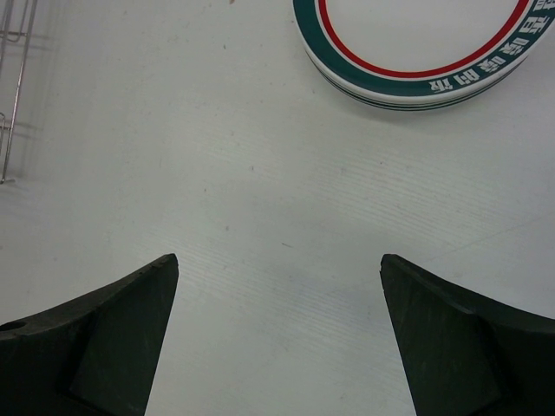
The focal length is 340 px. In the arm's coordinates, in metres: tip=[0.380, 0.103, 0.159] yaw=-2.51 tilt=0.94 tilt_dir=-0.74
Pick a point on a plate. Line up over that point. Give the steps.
Plate: pixel (403, 54)
Where the gripper would land: (328, 247)
Offset right in the picture ≈ 0.069 m
Offset up in the picture ≈ 0.160 m
Picture right, in the arm's axes = (cos(yaw), sin(yaw)) = (cos(-2.51), sin(-2.51)) = (-0.807, -0.590)
Picture up, in the arm's axes = (-sin(yaw), cos(yaw)) = (0.590, -0.807)
Move = offset right · picture right + offset up · picture up = 0.069 · (-0.807, -0.590) + 0.160 · (0.590, -0.807) = (0.039, -0.170) m
Target = tip + move = (0.380, 0.103) + (0.039, -0.170) = (0.419, -0.067) m
Distance to move = √(0.039² + (-0.170)²) = 0.174 m
Already lined up (within 0.02 m)? 0.174 ≥ 0.02, so no
